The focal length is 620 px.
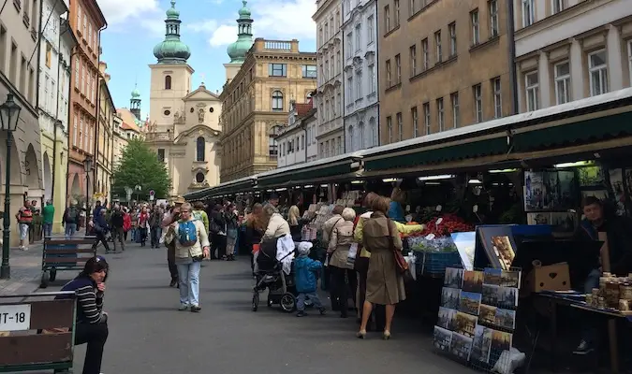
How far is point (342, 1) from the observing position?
45.8 metres

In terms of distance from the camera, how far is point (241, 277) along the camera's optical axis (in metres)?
16.3

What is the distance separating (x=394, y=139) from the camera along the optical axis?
3447cm

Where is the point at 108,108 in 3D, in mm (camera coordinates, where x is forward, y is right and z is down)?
(66938, -22601, -8501)

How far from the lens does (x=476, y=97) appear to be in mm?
25594

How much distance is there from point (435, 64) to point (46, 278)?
20.3 metres

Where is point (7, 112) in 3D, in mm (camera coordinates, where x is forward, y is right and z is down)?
(15273, -7666, -1847)

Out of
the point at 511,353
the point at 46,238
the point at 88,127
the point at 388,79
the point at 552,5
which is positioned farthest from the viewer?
the point at 88,127

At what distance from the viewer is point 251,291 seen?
13711 millimetres

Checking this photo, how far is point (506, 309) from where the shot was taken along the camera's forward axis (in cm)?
651

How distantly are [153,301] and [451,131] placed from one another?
22.0 ft

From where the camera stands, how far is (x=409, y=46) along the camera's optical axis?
32.0 m

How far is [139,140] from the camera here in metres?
78.9

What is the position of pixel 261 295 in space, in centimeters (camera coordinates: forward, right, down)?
(1302, -115, 231)

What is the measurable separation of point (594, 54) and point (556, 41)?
1.68m

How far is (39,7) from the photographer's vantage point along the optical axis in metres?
27.8

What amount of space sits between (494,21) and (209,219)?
13619 millimetres

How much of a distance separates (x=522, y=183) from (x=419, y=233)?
172cm

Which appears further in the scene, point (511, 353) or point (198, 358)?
point (198, 358)

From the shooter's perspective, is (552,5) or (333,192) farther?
(552,5)

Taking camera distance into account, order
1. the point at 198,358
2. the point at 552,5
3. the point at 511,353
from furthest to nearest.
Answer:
1. the point at 552,5
2. the point at 198,358
3. the point at 511,353

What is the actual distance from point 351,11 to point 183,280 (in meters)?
34.6
